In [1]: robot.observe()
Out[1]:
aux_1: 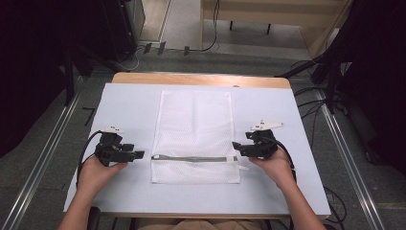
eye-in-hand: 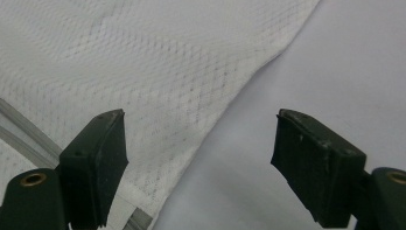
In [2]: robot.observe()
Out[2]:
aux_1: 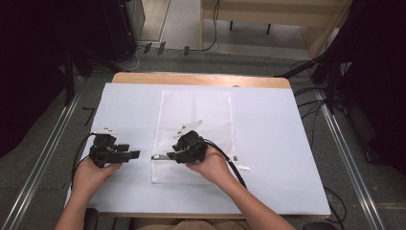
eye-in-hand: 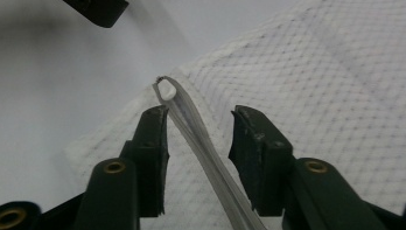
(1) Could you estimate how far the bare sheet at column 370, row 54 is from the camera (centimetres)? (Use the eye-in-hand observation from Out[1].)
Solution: ~18.5 centimeters.
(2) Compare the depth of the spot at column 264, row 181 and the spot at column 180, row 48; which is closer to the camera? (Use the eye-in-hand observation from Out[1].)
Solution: The spot at column 264, row 181.
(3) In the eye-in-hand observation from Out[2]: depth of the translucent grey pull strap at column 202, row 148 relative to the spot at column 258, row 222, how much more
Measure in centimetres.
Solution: ~2.2 centimeters.
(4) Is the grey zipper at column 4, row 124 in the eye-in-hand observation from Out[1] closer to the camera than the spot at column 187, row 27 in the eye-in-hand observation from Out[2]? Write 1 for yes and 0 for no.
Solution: 1
